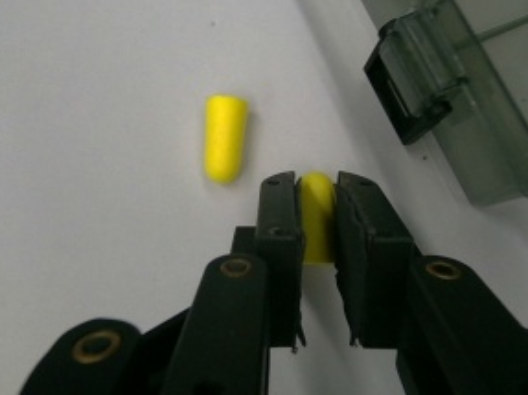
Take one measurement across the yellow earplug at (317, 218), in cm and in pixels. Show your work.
Actual size ~ 2.0 cm
Edge pixels: (317, 171), (317, 263)
Size in pixels = 263 - 171 = 92 px
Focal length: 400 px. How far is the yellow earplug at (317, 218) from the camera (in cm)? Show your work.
Distance from the camera = focal length * actual size / size in pixels = 400 * 2.0 / 92 = 8.7 cm
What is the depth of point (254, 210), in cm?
11.8
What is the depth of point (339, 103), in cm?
12.4
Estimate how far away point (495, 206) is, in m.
0.115
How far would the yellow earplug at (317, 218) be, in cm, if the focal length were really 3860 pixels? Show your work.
Distance from the camera = focal length * actual size / size in pixels = 3860 * 2.0 / 92 = 83.9 cm
